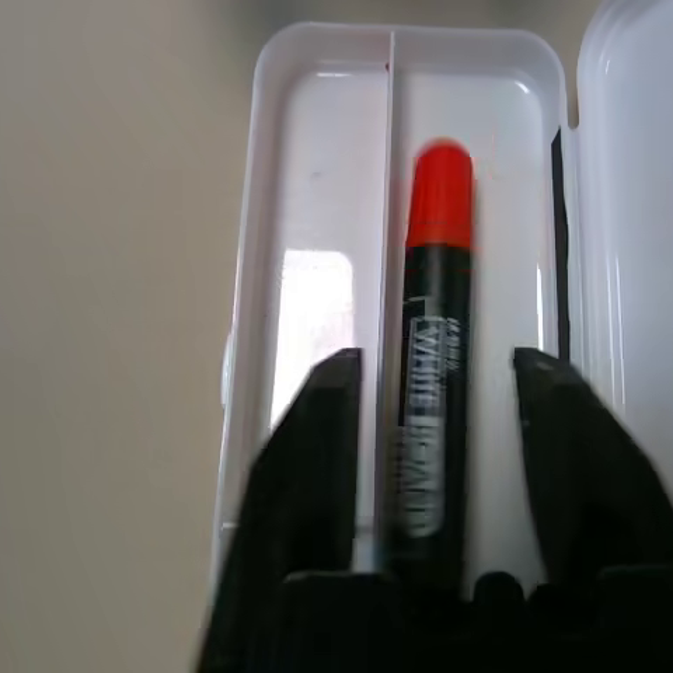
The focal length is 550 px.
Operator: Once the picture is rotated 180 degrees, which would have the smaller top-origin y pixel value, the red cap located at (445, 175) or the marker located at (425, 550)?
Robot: The marker
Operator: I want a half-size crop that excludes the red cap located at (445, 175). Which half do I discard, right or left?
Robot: Right
